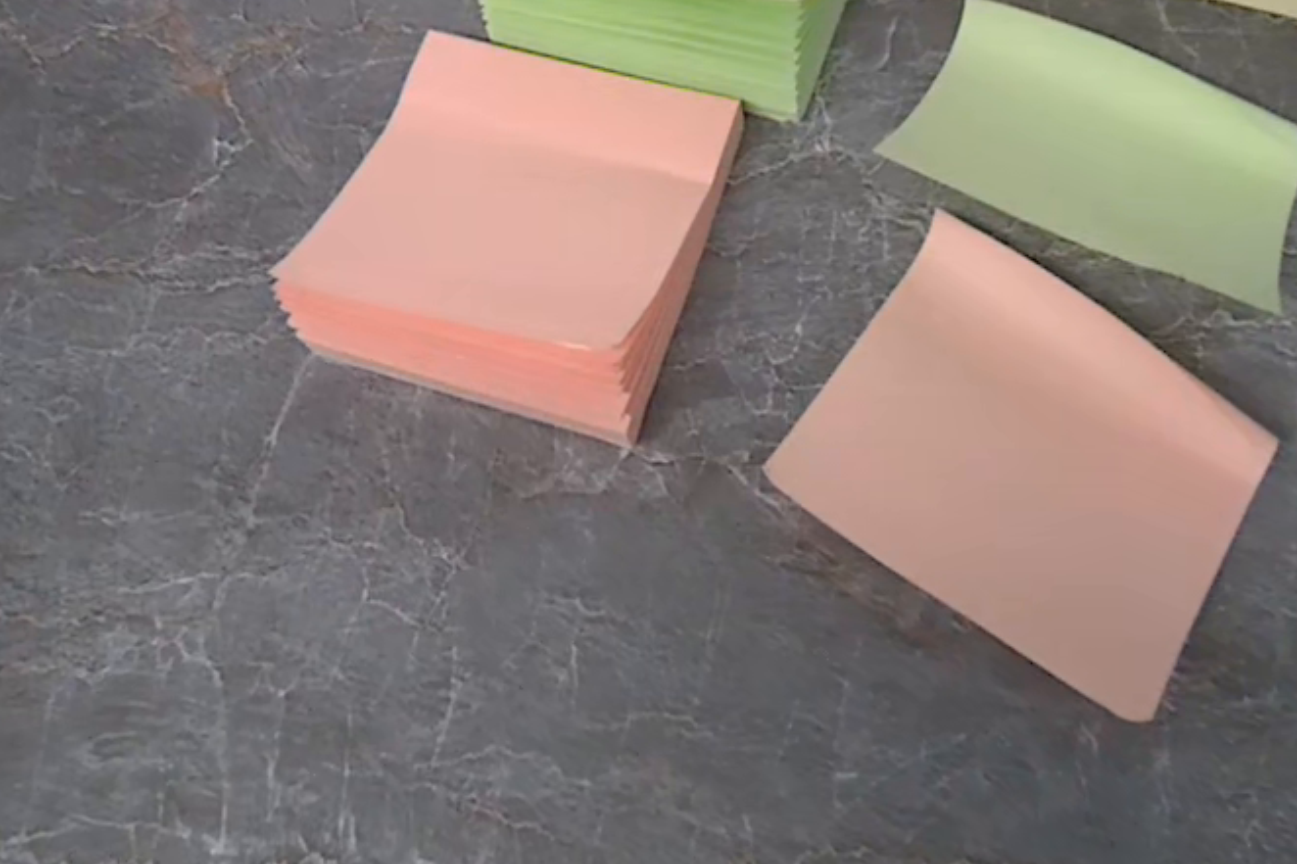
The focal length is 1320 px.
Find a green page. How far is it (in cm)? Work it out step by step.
Pixel: (1060, 130)
Edge pixels: (937, 77), (1288, 218)
Size in pixels = sqrt((1288 - 937)^2 + (218 - 77)^2) = 378 px
Actual size: about 7.6 cm
Distance from the camera = focal length * actual size / size in pixels = 1320 * 7.6 / 378 = 26.5 cm
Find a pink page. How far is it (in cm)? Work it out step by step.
Pixel: (1009, 447)
Edge pixels: (951, 604), (1133, 332)
Size in pixels = sqrt((1133 - 951)^2 + (604 - 332)^2) = 327 px
Actual size: about 6.3 cm
Distance from the camera = focal length * actual size / size in pixels = 1320 * 6.3 / 327 = 25.4 cm
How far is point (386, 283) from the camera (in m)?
0.274
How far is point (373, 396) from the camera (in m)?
0.294
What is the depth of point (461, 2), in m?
0.336
